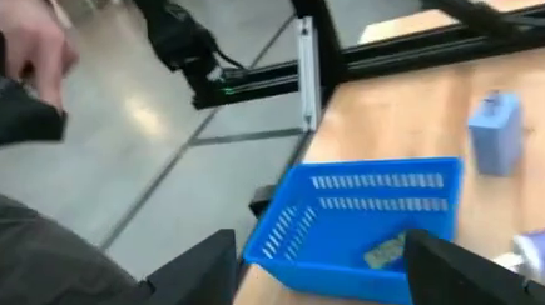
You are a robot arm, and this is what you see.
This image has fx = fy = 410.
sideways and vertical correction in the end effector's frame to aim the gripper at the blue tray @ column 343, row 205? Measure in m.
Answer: 0.049 m right, 0.106 m down
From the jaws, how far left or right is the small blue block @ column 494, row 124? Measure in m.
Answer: 0.160 m right
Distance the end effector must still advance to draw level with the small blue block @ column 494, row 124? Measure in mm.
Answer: 219 mm
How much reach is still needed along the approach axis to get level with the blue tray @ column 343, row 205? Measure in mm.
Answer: 252 mm
